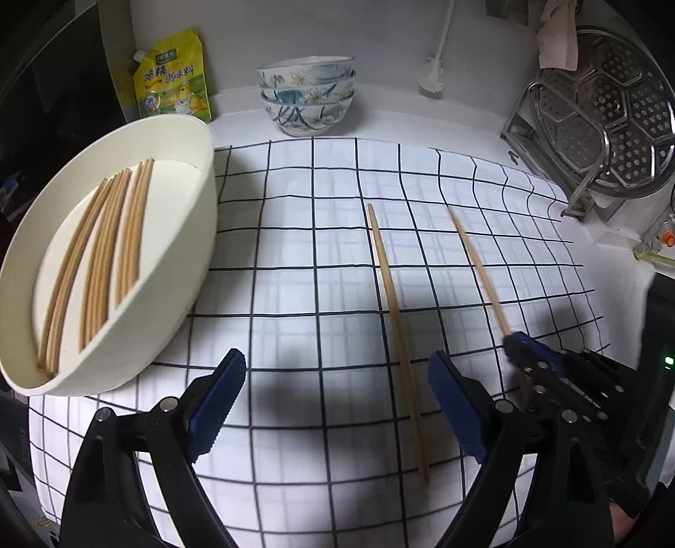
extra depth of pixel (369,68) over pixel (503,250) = 6.8 cm
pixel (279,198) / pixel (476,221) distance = 20.5 cm
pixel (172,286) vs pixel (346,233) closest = pixel (172,286)
